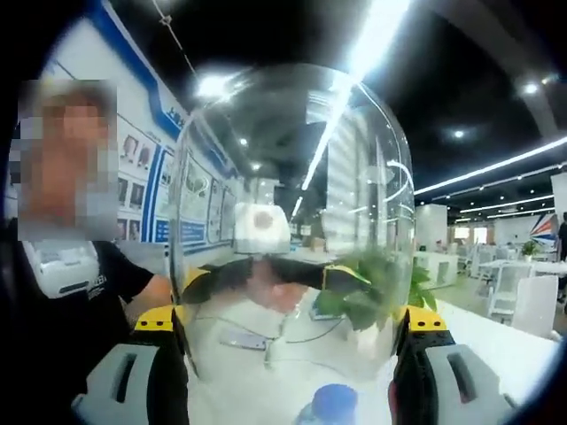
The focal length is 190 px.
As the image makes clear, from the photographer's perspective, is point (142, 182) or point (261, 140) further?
point (142, 182)

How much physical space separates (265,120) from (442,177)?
4382 millimetres

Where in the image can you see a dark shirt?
[98,292]

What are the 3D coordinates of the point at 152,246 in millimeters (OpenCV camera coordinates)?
(-1257, 263, 1350)

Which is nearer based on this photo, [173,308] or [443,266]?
[173,308]

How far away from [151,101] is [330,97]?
2.126m

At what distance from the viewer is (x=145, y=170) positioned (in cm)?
139.2

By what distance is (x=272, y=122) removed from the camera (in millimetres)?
76

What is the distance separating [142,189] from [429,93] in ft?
10.728

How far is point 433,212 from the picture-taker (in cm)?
432.6

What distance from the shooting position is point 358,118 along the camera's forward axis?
0.080m

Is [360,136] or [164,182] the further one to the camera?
[164,182]

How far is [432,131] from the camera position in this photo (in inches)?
76.99

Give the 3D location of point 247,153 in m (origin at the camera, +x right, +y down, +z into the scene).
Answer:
(-0.019, -0.027, 0.076)

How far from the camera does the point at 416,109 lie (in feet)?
5.615

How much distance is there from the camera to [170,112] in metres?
1.575

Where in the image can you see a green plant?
(372, 288)

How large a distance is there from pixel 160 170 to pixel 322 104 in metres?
2.178

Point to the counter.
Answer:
[496, 341]

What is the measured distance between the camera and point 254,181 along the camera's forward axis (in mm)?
74
